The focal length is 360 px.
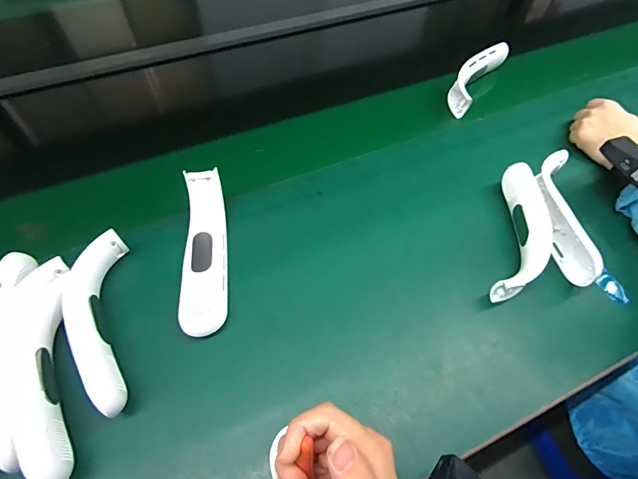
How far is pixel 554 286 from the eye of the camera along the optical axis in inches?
17.23

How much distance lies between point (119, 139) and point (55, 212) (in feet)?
4.08

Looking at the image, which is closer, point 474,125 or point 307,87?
point 474,125

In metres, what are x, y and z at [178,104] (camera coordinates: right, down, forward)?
(-0.614, -0.590, 1.589)

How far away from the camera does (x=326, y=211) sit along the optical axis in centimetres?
48.9

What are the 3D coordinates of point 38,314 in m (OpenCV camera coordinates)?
(-0.286, 0.077, 0.371)

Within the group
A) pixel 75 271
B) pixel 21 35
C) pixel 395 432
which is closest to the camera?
pixel 395 432

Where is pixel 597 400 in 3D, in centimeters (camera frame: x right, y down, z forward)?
(48.5, 28.0, 63.2)

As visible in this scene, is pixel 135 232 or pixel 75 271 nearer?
pixel 75 271

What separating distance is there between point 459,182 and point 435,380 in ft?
0.91

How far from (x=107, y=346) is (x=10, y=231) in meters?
0.33

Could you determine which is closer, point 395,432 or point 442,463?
point 442,463

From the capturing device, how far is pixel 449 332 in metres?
0.40

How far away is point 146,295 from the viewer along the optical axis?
42.5cm

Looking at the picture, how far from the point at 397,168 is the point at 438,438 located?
34.4cm

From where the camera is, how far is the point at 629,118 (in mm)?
533

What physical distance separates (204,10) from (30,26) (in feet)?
1.69

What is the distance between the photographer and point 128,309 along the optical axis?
413 millimetres

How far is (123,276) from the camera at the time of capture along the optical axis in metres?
0.44

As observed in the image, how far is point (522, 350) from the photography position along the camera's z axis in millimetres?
397

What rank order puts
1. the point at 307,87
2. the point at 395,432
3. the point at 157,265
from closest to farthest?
1. the point at 395,432
2. the point at 157,265
3. the point at 307,87

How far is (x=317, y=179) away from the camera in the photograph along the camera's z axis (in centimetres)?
52.0

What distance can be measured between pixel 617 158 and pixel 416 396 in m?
0.41
